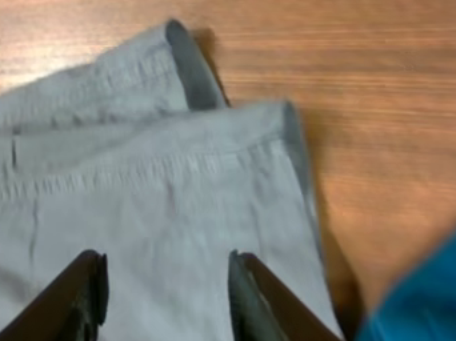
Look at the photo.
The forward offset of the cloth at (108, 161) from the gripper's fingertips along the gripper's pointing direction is 15.8 cm.
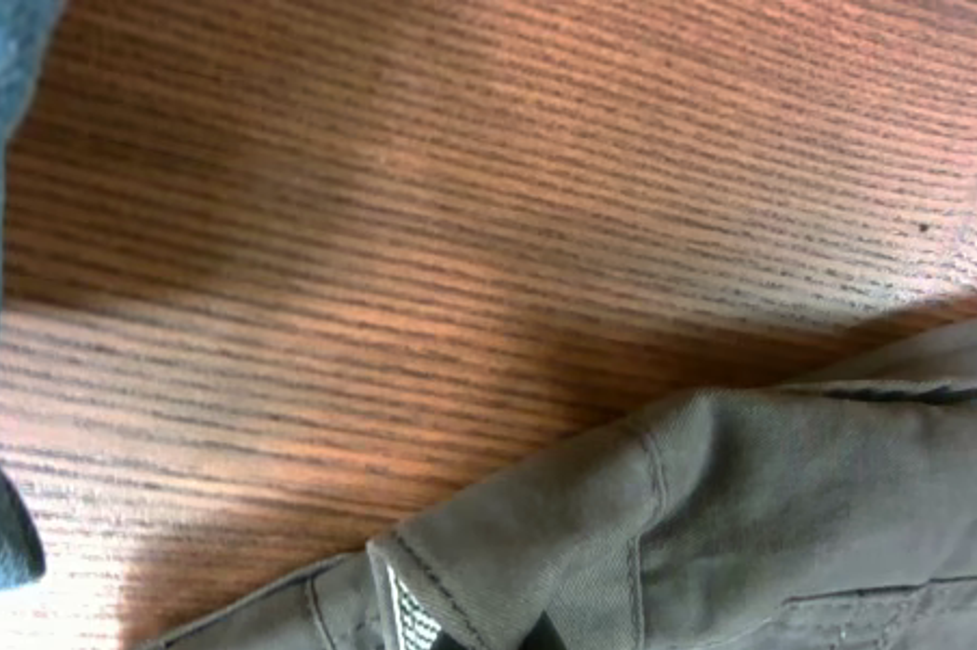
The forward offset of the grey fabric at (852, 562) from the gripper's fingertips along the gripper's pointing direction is 3.6 cm.
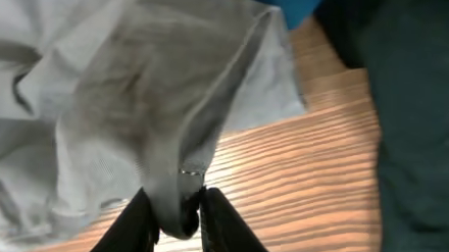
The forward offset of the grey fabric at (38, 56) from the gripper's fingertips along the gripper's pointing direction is 23.8 cm.
